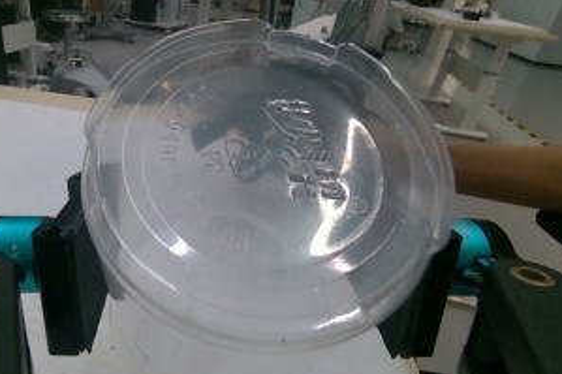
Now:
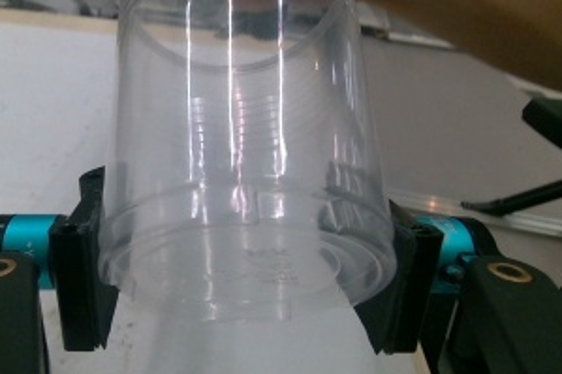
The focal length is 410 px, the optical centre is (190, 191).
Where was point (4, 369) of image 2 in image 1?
on the gripper
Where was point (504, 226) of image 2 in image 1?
hidden
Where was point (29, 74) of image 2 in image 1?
[72, 156]
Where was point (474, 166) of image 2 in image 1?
hidden
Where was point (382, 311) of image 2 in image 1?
on the gripper
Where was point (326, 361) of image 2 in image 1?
out of view
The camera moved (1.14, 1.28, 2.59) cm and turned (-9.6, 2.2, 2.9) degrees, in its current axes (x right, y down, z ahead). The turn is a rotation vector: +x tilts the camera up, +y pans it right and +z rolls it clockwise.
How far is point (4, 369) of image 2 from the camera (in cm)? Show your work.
In image 1: it moves with the camera, so can't triangulate
Estimated depth ~ 5.0 cm
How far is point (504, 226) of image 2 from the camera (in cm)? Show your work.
In image 1: hidden, so can't triangulate
Estimated depth ~ 114.4 cm
